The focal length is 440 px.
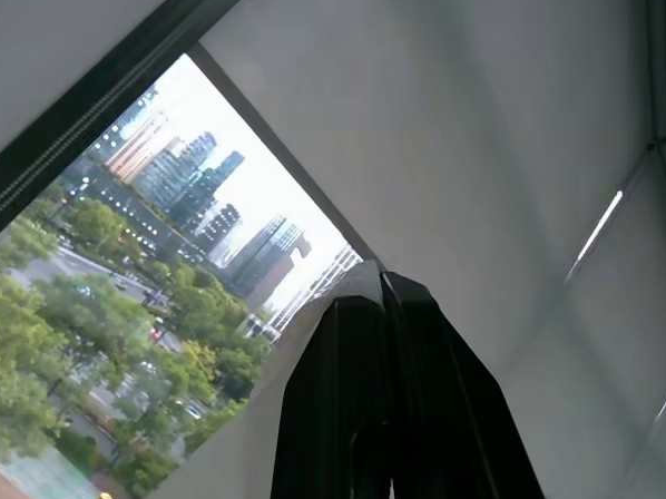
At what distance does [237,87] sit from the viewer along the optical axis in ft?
2.838

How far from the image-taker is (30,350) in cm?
78.7

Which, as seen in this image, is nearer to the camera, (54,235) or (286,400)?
(286,400)

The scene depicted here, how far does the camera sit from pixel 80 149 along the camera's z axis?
71.5cm

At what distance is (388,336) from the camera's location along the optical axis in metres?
0.075

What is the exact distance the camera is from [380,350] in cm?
7.1

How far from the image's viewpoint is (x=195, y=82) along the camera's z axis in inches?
32.63

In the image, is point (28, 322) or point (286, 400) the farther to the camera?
point (28, 322)

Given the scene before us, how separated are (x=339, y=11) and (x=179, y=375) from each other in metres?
0.826

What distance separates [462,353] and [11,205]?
0.805 meters

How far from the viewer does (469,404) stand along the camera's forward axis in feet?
0.204

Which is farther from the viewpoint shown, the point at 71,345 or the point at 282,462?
the point at 71,345

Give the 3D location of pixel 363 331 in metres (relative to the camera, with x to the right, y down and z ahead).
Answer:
(0.005, 0.014, 0.073)

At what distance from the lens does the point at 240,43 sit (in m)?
0.843

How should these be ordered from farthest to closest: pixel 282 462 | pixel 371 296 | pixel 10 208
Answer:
pixel 10 208 > pixel 371 296 > pixel 282 462

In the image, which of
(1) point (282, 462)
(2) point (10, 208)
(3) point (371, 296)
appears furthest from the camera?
(2) point (10, 208)

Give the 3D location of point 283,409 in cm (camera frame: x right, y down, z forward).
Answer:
(-0.8, 2.4, 6.6)

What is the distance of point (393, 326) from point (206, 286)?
0.887 metres

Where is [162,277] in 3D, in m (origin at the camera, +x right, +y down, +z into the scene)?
(-0.341, 0.057, 0.876)

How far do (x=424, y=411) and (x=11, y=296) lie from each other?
0.901m

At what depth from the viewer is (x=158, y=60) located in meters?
0.742
